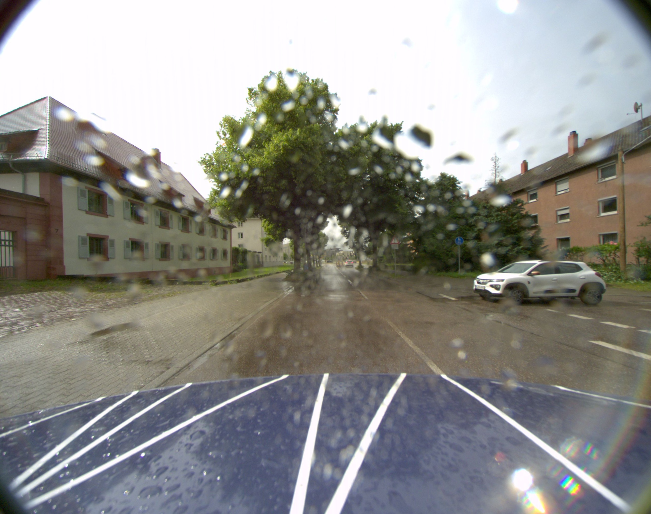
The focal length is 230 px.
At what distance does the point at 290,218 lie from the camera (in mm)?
18588

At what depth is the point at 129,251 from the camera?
17.3m

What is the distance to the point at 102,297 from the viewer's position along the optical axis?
9142 millimetres

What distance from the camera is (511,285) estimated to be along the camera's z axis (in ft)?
24.7

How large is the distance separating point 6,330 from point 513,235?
24418mm

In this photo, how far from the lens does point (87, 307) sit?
7.31m

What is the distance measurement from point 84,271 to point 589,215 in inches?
1496

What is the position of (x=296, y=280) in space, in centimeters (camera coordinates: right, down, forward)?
(-237, 159, 1772)

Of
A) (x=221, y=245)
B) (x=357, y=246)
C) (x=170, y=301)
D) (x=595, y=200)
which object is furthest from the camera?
(x=357, y=246)

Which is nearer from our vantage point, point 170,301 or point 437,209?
point 170,301

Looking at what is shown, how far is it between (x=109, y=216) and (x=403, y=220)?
2548 centimetres

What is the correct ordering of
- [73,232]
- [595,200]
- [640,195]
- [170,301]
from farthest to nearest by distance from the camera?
[595,200]
[640,195]
[73,232]
[170,301]

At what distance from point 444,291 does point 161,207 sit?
2378 centimetres

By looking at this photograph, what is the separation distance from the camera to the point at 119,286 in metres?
12.4

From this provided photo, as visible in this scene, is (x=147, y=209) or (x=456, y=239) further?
(x=147, y=209)

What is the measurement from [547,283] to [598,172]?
20.4 meters

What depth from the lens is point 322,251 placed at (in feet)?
171

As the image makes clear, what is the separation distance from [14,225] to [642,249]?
32494mm

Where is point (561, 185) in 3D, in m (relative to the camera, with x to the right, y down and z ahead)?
(22.40, -7.04, 21.85)

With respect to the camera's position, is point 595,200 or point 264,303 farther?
point 595,200

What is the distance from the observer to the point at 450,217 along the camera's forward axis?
21.7 meters

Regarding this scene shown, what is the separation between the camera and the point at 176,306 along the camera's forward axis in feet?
26.2

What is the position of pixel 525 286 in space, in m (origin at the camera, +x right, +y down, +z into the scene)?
(6.46, 0.90, 7.44)
